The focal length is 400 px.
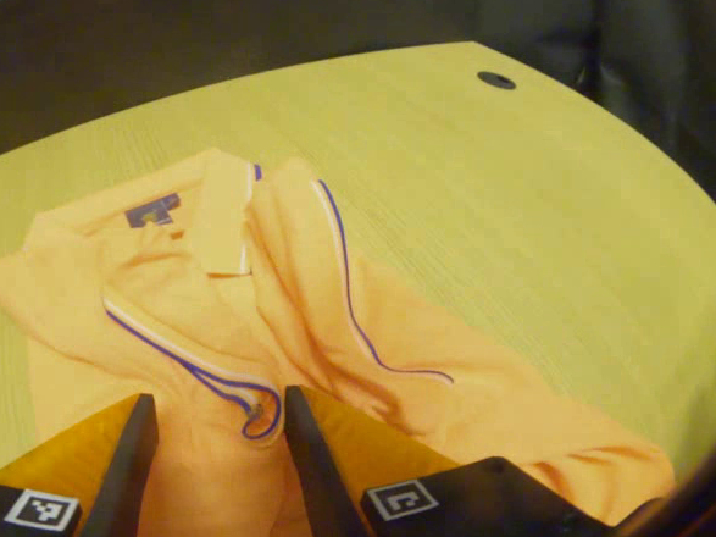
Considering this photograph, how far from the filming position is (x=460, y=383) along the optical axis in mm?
175

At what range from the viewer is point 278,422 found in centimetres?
16.1

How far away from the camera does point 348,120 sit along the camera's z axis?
36.3 centimetres

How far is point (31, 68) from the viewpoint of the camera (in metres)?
0.23

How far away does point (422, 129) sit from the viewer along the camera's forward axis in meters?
0.37

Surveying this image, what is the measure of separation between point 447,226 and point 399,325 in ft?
0.37

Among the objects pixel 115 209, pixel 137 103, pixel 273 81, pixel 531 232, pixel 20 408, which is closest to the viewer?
pixel 20 408

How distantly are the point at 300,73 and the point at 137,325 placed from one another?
0.40m

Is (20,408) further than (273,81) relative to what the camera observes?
No

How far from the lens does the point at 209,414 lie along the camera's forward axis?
0.16 metres

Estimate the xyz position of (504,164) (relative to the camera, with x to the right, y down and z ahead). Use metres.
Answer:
(0.147, -0.103, 0.345)

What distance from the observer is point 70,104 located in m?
0.29

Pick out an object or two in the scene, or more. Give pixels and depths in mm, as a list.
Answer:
- orange polo shirt (212, 328): 183 mm
- wooden table (528, 194): 320 mm

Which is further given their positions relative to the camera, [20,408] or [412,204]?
[412,204]

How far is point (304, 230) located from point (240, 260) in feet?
0.15

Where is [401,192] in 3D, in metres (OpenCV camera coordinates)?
(0.036, -0.065, 0.299)

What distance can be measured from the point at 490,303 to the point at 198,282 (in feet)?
0.59

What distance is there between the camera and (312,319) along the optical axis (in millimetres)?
185
